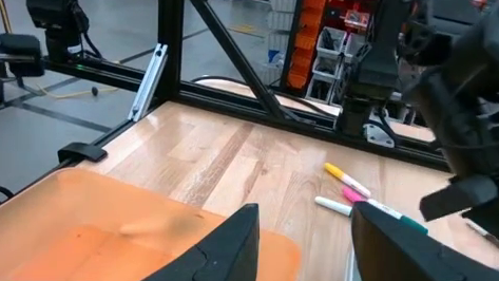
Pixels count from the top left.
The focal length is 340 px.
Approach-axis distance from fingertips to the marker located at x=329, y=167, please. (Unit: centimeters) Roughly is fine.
Close to 41 centimeters.
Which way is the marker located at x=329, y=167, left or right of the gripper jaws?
It's right for the marker located at x=329, y=167.
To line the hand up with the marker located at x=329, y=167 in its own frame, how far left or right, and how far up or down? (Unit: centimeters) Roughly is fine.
It's 8 centimeters right and 15 centimeters down in the gripper's frame.
